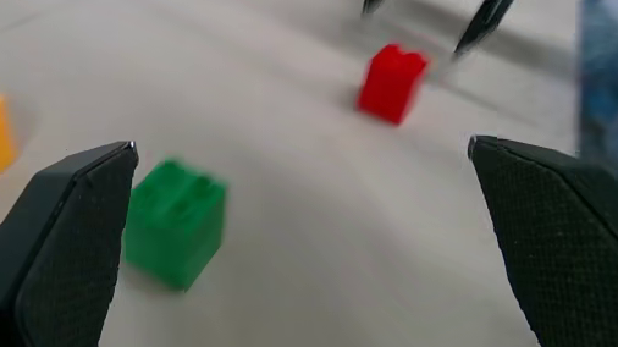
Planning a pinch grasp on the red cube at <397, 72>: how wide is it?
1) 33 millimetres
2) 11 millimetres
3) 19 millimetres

1)

